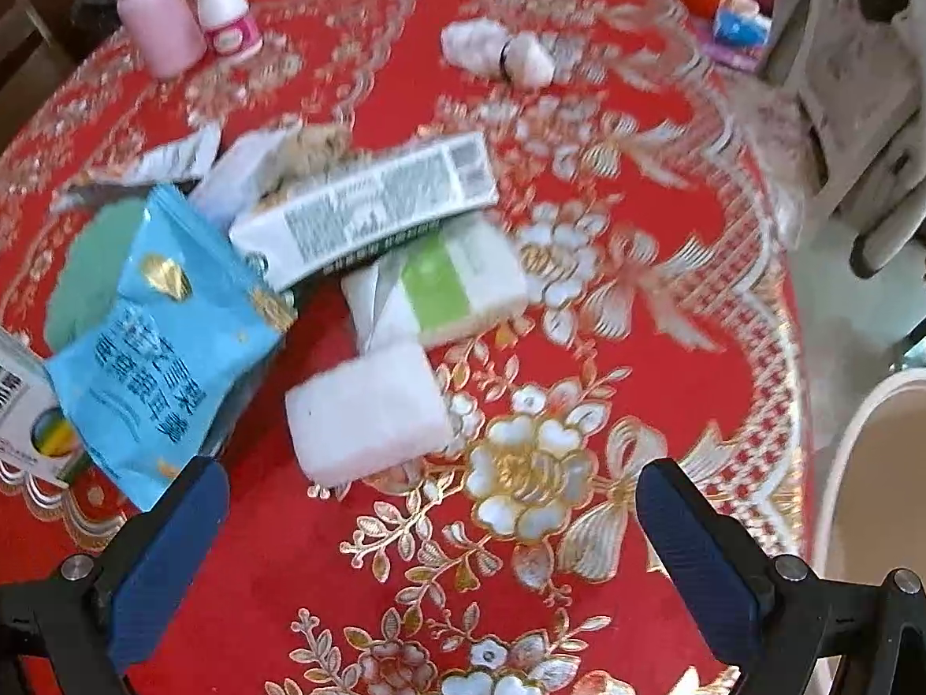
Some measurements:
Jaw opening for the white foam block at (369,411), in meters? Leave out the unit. 0.057
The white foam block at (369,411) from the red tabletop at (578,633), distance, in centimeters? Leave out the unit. 11.4
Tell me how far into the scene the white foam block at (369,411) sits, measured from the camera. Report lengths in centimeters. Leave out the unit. 17.0
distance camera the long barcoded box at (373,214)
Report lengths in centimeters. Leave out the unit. 20.3
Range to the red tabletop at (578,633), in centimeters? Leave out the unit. 14.6
